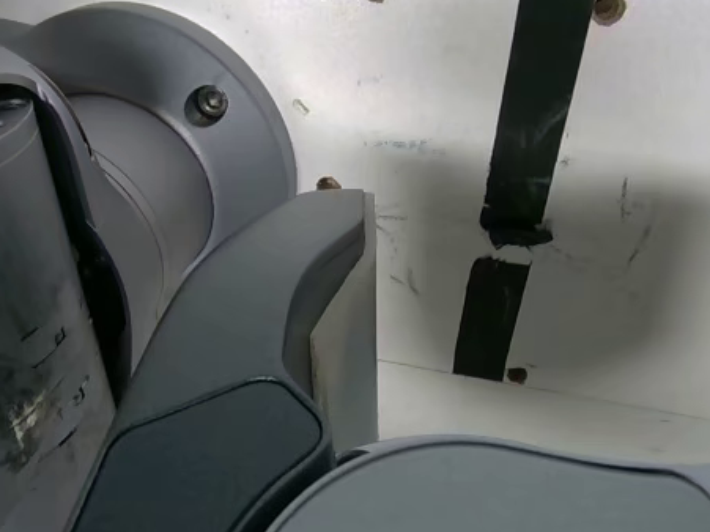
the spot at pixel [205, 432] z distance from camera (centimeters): 7.0
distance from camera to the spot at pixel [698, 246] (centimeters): 19.4
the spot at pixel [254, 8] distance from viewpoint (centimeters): 18.1
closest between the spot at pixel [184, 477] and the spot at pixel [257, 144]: spot at pixel [184, 477]
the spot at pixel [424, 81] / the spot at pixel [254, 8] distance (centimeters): 5.4
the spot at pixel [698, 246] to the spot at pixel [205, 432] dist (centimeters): 17.9
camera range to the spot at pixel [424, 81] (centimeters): 18.3
